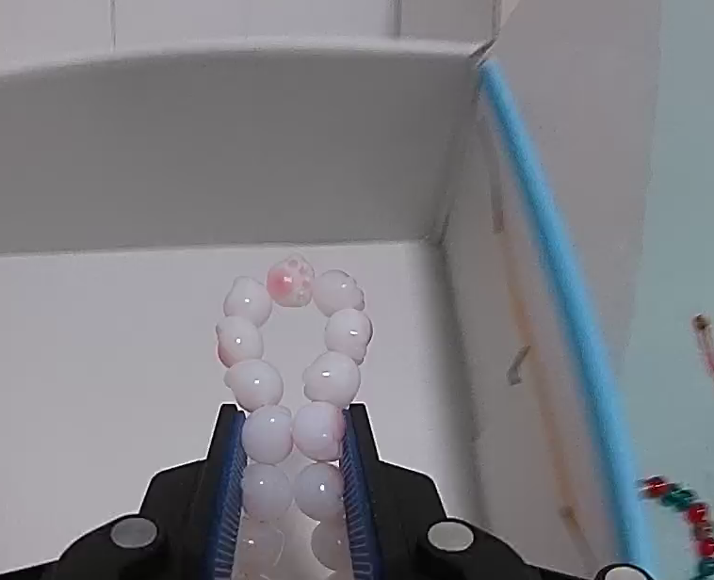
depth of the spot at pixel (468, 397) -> 0.262 m
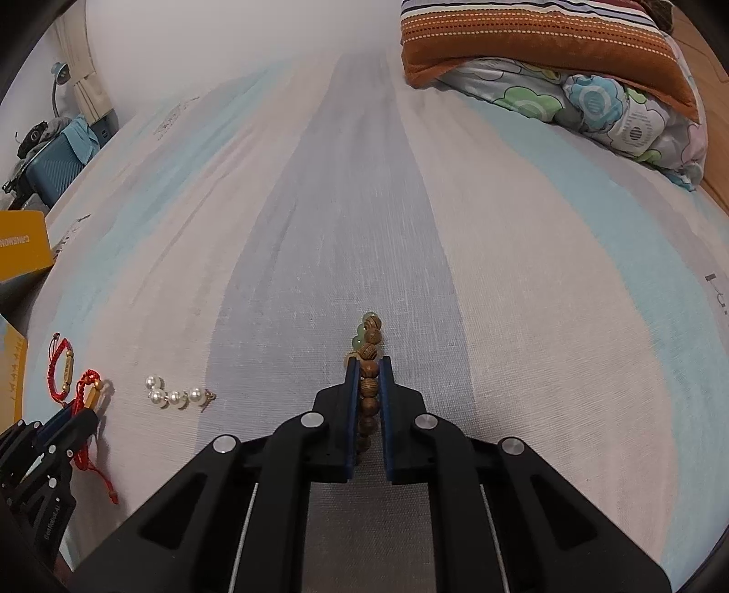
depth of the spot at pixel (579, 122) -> 0.374 m
